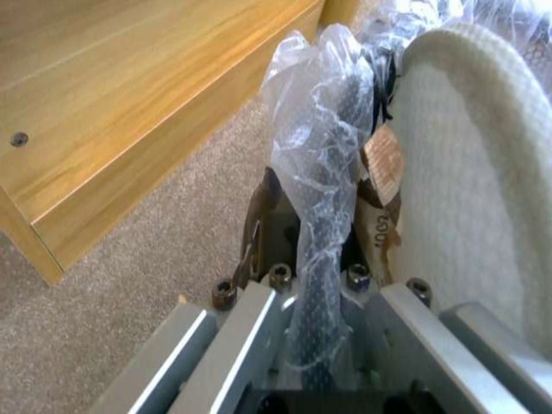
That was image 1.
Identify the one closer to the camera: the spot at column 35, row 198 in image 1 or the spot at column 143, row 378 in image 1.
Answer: spot at column 143, row 378 in image 1
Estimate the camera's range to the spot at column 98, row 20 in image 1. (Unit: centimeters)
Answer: 36
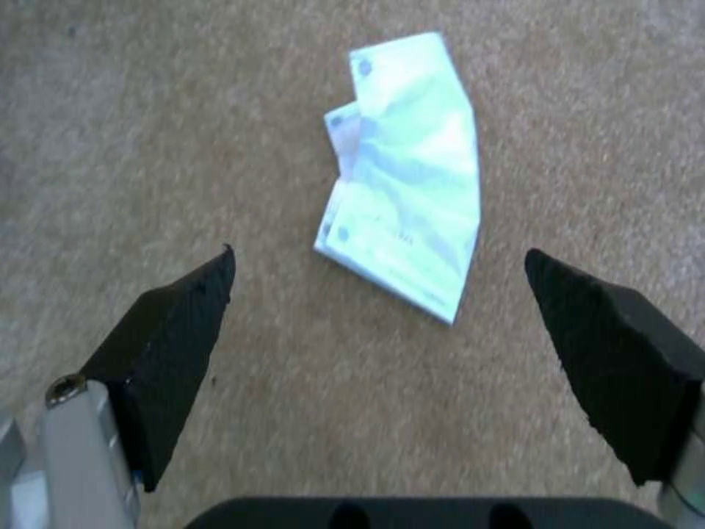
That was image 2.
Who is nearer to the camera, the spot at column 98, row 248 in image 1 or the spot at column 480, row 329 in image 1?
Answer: spot at column 480, row 329 in image 1
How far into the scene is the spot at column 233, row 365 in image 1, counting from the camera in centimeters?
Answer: 7
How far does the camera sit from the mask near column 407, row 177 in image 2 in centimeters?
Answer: 21
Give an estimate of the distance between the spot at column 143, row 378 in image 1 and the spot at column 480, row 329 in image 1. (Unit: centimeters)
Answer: 9
